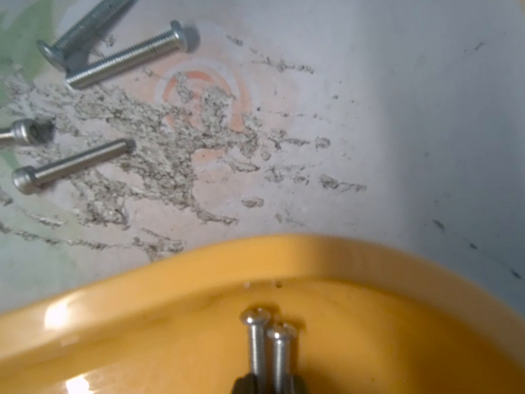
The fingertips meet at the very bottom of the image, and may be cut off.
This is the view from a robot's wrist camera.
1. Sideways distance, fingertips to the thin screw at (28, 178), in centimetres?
Roughly 7.6 cm to the left.
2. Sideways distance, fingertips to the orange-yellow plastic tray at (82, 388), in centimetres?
Roughly 5.6 cm to the left.
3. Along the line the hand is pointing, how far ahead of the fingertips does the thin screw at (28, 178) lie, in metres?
Estimated 0.032 m.
